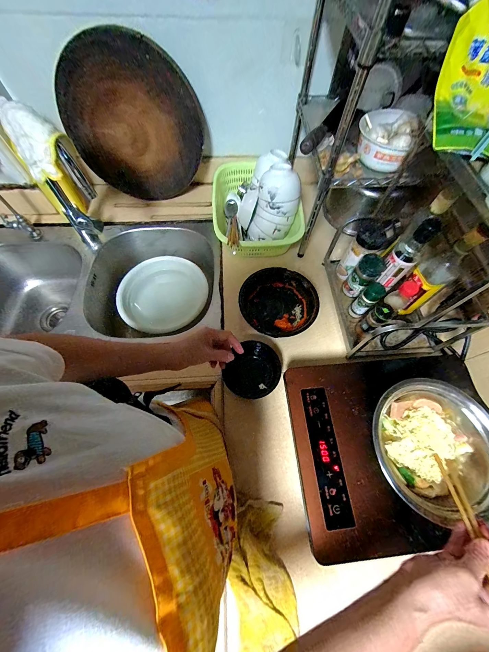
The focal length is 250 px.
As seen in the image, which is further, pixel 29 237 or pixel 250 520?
pixel 29 237

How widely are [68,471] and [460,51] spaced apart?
0.64 m

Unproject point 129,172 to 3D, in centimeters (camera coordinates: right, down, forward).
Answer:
(-35.4, -47.2, 76.4)

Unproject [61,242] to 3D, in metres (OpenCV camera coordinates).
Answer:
(-0.558, -0.256, 0.756)

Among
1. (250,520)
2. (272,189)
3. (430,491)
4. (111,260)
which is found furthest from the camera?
(111,260)

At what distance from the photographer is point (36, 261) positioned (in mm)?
813

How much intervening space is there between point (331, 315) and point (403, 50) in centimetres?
47.2

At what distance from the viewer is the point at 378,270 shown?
56.0 cm

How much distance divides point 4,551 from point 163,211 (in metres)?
0.84

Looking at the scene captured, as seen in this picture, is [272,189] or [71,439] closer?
[71,439]

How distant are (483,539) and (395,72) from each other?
822 mm

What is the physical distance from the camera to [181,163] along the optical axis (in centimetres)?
75.7

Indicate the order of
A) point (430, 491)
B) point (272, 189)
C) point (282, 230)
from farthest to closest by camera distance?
point (282, 230), point (272, 189), point (430, 491)

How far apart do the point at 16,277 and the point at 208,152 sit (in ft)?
2.47

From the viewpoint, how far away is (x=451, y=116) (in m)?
0.34

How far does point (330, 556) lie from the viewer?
1.279 ft

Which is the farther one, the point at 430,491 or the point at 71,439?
the point at 430,491

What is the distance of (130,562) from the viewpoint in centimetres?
16.5

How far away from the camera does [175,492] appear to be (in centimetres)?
21.4

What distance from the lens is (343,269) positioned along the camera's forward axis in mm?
656

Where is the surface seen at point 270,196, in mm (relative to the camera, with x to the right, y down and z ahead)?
(65, -329, 632)

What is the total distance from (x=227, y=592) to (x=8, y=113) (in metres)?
0.92

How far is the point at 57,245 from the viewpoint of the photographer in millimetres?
765
